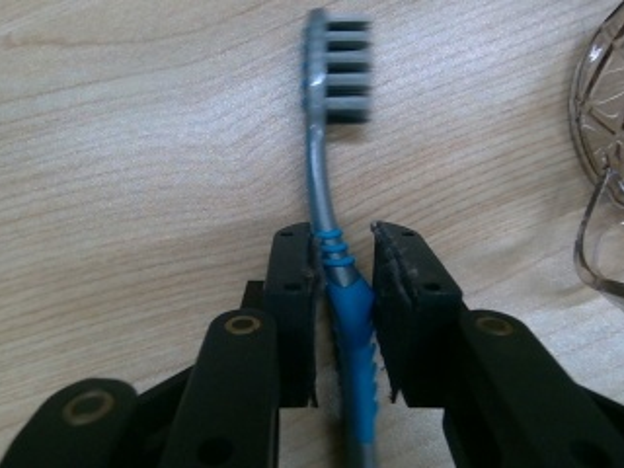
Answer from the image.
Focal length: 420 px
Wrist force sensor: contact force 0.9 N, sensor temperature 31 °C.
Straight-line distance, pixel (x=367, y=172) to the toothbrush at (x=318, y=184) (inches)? 0.7 inches
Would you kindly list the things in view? A toothbrush, black gripper fingers, a clear patterned object with a loop, and a light wood-grain surface are in view.
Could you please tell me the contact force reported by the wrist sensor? 0.9 N
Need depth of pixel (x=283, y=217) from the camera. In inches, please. 4.4 inches
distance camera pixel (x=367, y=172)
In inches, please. 4.5 inches
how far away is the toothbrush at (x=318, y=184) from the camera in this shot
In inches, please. 4.1 inches
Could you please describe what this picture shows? A black two-fingered gripper is positioned around the handle of a blue and grey toothbrush on a light wood-grain surface, with part of a clear patterned object at the right edge.
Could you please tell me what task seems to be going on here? The gripper seems to be picking up or putting down a toothbrush.
